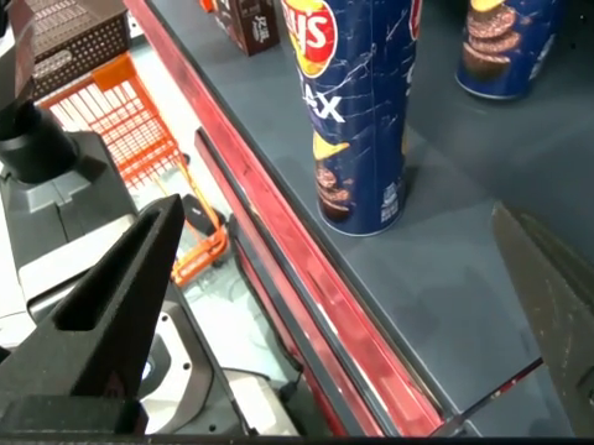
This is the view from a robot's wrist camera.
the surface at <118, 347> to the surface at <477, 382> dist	220 mm
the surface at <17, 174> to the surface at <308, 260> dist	412 mm
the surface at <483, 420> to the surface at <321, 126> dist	193 mm
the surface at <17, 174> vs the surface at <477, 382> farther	the surface at <17, 174>
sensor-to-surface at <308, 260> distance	325 mm
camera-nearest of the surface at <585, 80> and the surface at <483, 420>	the surface at <483, 420>
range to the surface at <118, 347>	80 mm
